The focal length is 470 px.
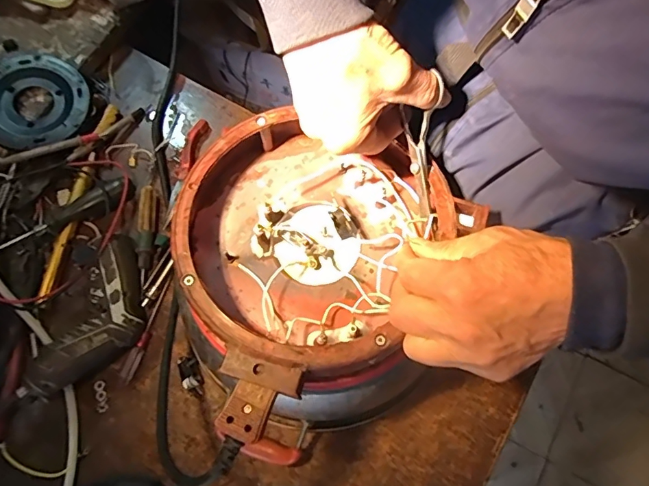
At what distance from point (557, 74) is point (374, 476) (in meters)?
0.391

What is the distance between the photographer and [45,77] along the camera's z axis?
57.9 centimetres

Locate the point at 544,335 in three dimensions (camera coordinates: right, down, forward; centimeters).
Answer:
(13.0, 5.4, 27.0)

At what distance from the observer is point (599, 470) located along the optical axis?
3.547 ft

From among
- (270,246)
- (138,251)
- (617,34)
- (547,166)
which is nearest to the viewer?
(617,34)

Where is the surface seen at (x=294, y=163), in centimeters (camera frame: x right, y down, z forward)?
(-2.6, -7.0, 41.7)

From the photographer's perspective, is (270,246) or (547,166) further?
(270,246)

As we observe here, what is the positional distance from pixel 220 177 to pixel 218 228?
0.046 m

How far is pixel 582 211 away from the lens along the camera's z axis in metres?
0.332

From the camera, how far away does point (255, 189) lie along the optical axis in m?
0.407

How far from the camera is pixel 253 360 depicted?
314mm

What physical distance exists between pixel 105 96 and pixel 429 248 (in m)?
0.496

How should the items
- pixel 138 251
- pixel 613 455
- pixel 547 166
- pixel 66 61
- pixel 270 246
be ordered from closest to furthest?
1. pixel 547 166
2. pixel 270 246
3. pixel 138 251
4. pixel 66 61
5. pixel 613 455

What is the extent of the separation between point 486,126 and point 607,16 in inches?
6.11

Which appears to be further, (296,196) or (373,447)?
(373,447)

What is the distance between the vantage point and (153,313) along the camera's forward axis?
1.690 feet

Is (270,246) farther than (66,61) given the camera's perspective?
No

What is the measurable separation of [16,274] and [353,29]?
1.538ft

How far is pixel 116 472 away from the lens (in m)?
0.470

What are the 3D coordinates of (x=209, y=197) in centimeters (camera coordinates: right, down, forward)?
(-9.8, -3.9, 40.4)

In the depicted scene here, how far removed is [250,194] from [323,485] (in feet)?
0.948

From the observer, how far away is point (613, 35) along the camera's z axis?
7.75 inches

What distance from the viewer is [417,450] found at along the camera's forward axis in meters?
0.459
